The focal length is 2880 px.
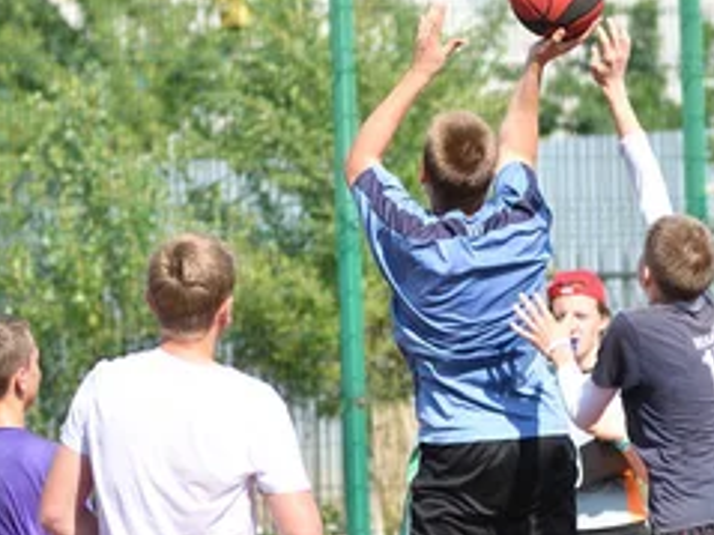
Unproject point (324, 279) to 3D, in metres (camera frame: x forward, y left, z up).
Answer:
(21.38, 0.24, -0.09)

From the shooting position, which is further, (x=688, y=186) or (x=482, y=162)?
(x=688, y=186)

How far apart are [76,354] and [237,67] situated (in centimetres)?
682

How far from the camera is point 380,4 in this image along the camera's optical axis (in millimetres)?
24751

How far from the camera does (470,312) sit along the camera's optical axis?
8.13 meters

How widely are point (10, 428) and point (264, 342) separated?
43.3 ft

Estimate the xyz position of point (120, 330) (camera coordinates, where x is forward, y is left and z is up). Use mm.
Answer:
(19486, 1589, -424)

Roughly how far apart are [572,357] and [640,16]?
37.3 metres

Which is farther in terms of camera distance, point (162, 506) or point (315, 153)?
point (315, 153)

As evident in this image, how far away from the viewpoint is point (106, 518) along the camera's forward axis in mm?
6823

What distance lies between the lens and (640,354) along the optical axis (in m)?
8.66

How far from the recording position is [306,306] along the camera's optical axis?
21056 millimetres

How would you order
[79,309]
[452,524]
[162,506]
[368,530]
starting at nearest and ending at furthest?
[162,506] → [452,524] → [368,530] → [79,309]

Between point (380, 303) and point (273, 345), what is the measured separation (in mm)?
927

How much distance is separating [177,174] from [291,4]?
2572 mm

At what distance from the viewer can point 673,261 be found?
8683 mm

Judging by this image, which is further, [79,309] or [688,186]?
[79,309]

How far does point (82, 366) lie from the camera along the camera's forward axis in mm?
18679

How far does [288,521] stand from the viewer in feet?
22.1

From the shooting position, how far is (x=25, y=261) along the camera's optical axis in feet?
58.7

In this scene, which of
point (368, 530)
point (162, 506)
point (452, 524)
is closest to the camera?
point (162, 506)

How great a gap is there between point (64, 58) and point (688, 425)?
35141 mm

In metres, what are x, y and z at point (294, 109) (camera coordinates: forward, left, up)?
(22.25, 0.48, 1.22)
